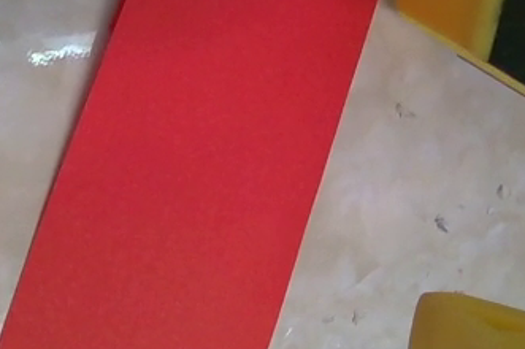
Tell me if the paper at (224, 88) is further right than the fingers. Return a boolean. True
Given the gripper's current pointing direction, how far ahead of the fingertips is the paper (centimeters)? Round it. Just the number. 12
